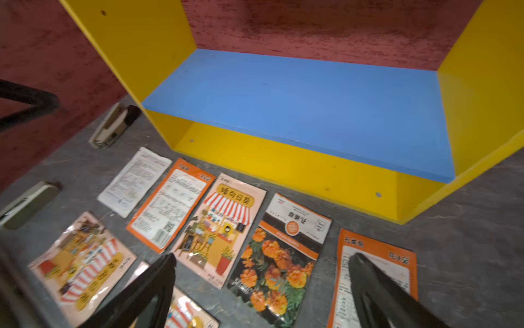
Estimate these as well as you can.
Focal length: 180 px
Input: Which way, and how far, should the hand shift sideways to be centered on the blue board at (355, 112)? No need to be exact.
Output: right: 14 cm
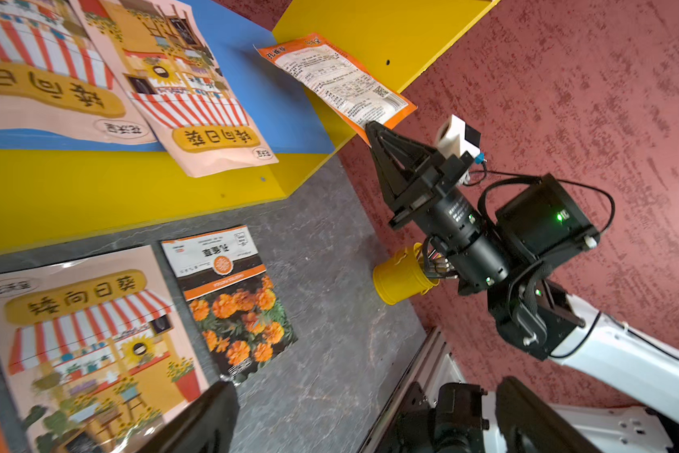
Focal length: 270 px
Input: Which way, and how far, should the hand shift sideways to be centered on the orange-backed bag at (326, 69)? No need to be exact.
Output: left: 5 cm
